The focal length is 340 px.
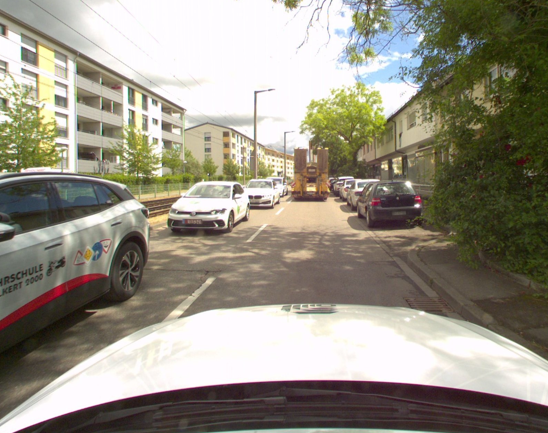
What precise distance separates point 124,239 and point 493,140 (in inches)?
226

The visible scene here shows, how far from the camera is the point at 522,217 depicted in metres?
4.33

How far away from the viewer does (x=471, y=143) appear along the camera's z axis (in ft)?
17.3

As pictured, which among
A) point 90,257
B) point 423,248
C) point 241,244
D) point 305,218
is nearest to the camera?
point 90,257

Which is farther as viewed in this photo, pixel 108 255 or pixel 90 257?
pixel 108 255

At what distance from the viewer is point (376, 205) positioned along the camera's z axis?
995cm

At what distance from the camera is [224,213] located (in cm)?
936

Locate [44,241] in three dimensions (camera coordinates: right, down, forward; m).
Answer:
(-1.99, 0.19, 3.18)

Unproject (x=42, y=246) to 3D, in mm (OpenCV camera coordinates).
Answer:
(-1977, 232, 3136)

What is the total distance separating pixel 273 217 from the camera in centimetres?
1328

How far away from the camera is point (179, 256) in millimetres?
6969

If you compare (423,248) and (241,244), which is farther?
(241,244)

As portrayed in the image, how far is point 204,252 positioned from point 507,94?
6.24m

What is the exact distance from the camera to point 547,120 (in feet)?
13.3

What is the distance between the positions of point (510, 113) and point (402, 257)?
10.3 ft

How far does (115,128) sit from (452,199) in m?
42.8

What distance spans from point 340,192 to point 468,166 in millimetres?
18910

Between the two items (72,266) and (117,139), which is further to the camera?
(117,139)

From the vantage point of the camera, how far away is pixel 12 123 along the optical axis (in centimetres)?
2377

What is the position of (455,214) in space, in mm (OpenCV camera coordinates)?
(2896, -24, 5106)

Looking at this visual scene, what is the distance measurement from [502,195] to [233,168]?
72107 millimetres

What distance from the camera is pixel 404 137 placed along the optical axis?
84.5ft

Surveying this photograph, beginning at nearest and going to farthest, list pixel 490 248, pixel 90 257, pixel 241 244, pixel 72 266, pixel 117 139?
pixel 72 266, pixel 90 257, pixel 490 248, pixel 241 244, pixel 117 139
